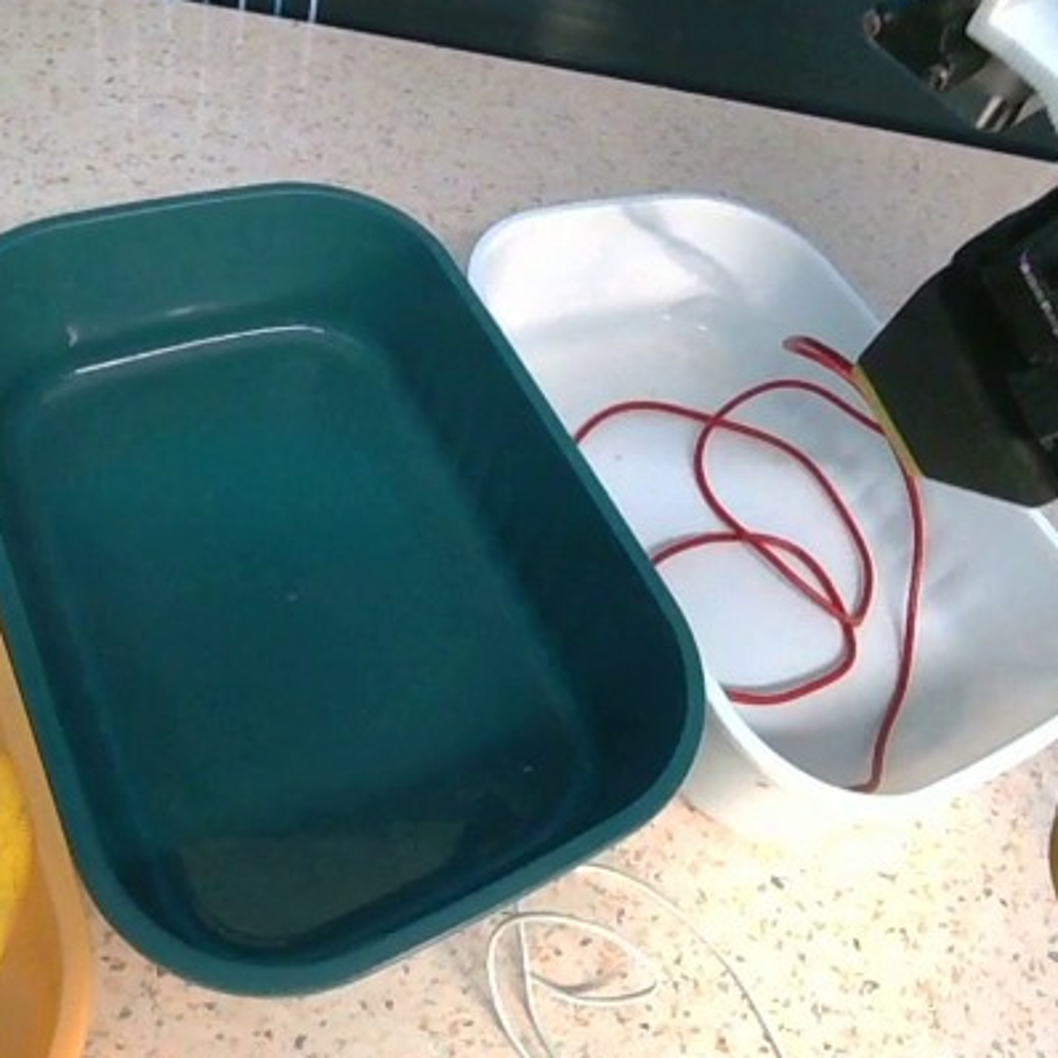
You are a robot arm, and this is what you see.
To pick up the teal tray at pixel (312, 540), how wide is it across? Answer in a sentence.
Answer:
The teal tray at pixel (312, 540) is approximately 16.4 cm in width.
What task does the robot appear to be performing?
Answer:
Handling a red cord
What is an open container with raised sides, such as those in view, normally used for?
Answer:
It is normally used for holding, storing or sorting items.
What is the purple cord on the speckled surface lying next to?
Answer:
That cord is white, not purple; it lies beside the containers.
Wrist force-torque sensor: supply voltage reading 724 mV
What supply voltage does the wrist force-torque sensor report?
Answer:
724 mV
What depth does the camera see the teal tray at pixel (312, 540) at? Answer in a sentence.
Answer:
The distance between the lens and the teal tray at pixel (312, 540) is 34.9 cm.
